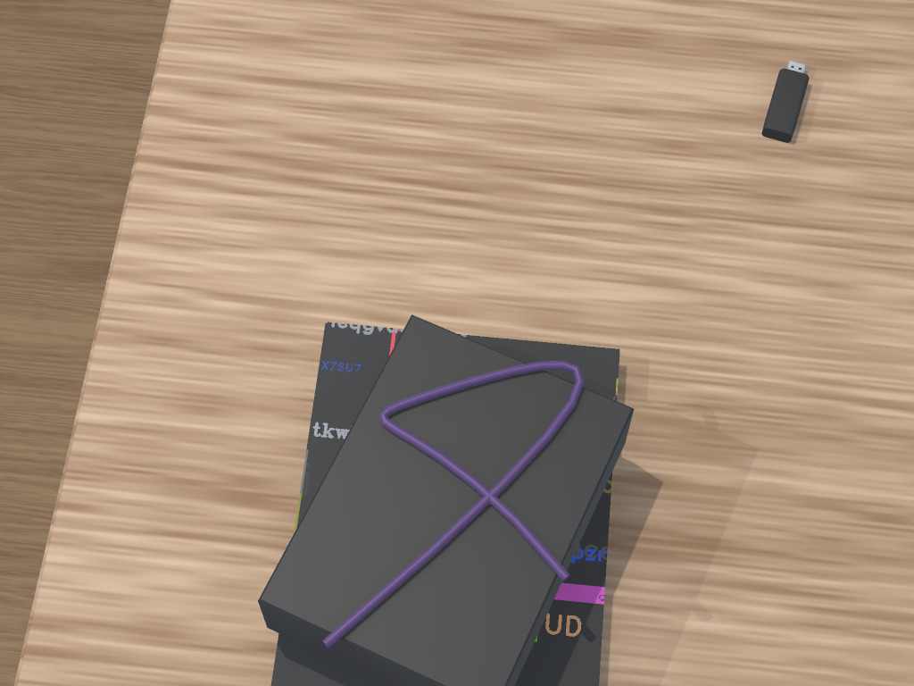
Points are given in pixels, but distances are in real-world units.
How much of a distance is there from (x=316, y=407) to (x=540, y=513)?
0.11 meters

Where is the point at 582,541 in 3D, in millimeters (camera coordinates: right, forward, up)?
(50, 653, -79)

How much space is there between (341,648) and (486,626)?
5.6 cm

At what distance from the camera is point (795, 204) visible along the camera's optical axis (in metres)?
0.73

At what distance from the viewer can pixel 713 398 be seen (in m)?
0.69

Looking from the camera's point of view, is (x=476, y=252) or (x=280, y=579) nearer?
(x=280, y=579)

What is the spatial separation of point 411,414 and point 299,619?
9.0 centimetres

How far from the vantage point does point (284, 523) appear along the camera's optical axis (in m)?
0.67

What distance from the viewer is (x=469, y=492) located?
0.62m

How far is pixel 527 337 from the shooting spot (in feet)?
2.31

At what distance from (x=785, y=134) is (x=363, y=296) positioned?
204 mm

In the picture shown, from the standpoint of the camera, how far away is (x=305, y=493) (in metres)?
0.66

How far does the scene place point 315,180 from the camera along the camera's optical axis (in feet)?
2.42

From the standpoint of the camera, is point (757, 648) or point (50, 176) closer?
point (757, 648)

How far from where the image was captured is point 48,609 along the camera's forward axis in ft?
2.14

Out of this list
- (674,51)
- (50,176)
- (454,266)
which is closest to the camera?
(454,266)

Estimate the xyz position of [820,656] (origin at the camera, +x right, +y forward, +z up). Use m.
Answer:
(0.142, 0.646, -0.123)
